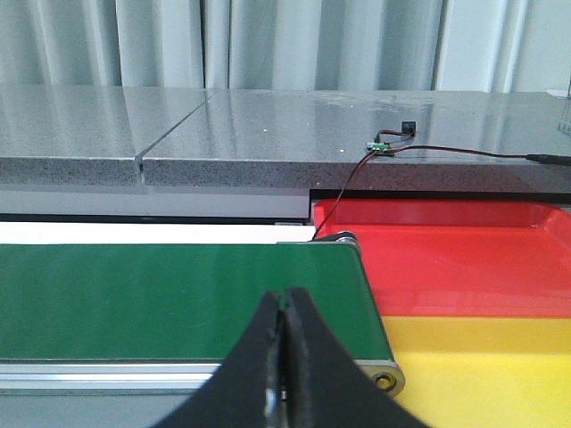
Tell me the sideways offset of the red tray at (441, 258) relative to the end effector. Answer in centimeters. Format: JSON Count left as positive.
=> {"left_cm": -18.2}
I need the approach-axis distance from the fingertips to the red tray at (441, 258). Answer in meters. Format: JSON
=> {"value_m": 0.369}
